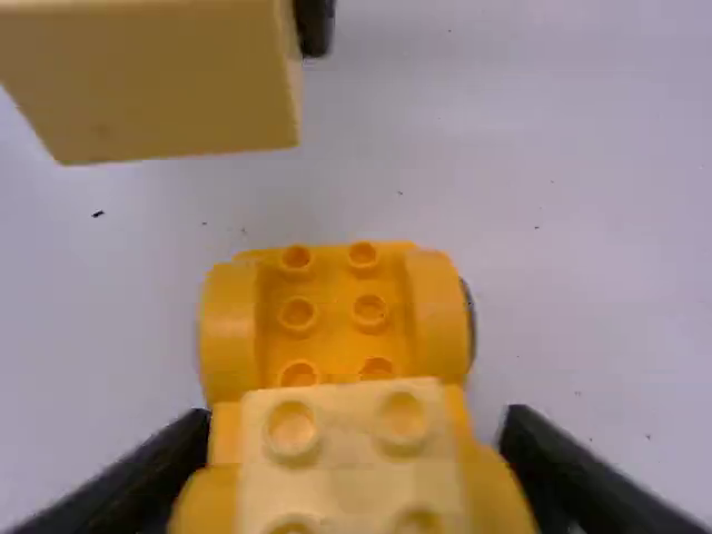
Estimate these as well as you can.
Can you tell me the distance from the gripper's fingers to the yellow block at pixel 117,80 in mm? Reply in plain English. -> Straight-line range from the fingertips to the yellow block at pixel 117,80: 78 mm.
